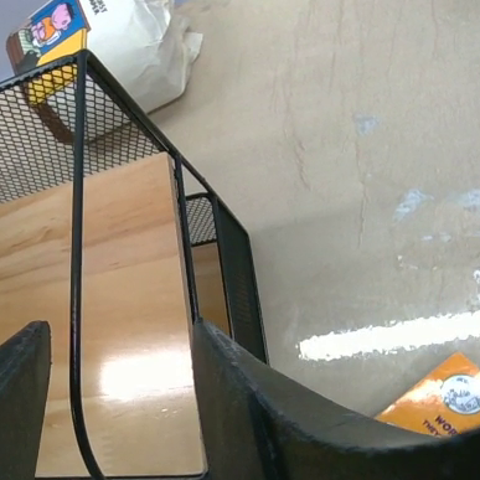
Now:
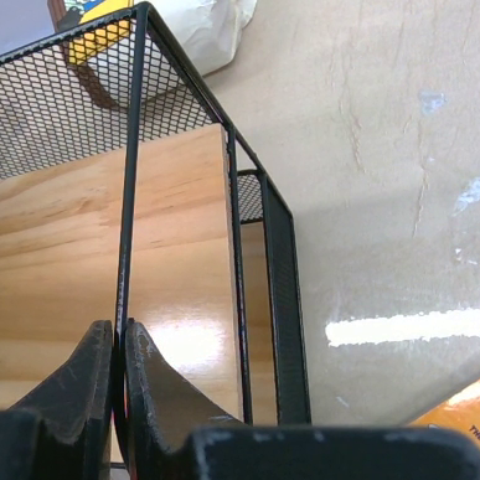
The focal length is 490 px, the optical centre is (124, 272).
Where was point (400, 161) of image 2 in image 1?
[341, 178]
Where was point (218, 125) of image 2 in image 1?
[165, 154]
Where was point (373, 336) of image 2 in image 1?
[331, 342]
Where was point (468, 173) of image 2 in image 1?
[402, 185]
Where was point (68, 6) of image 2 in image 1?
[26, 50]
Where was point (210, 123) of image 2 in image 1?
[157, 152]
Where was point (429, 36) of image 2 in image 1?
[358, 64]
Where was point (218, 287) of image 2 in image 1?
[173, 302]
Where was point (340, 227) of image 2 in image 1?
[293, 242]
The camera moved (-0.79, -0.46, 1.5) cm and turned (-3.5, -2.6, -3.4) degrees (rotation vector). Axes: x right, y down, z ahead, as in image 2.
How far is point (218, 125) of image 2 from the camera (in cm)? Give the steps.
Match in image 1: (165, 154)
Lens distortion: small
Corrected for the turn = (165, 154) rotated by (3.5, 2.6, 3.4) degrees = (196, 125)
Parallax in x = 196 - 218 = -22 px
Pixels from centre = 196 - 124 = 72 px
Depth = (focal length × move right - pixels from centre × move ahead) / parallax = (490 × (-0.79) - 72 × 1.5) / (-22) = (-387.1 - 108) / (-22) = -495.1 / (-22) = 22.5 cm
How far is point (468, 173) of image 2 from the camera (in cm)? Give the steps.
Match in image 1: (402, 185)
Lens distortion: too large to triangulate
Depth ≈ 31.6 cm
